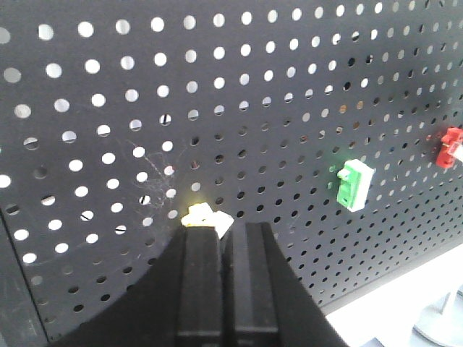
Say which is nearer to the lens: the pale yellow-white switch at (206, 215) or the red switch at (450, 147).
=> the pale yellow-white switch
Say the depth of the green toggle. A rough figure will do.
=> about 0.26 m
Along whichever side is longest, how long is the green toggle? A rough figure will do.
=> about 0.04 m
